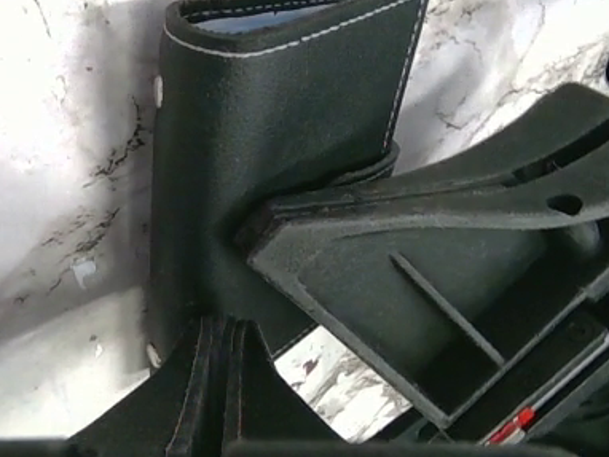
Input: Please tell me the depth of pixel x=32, y=373 as seen from the camera. (Unit: inches) No need to be exact.
Output: around 6 inches
Input: Tell me how far into the scene pixel x=343, y=324 sits, measured from the camera. (Unit: inches) No need to be exact.
Output: around 6 inches
Input: Does the gap between the lens and pixel x=510, y=448 exceed 0.6 inches? (yes/no)
Output: yes
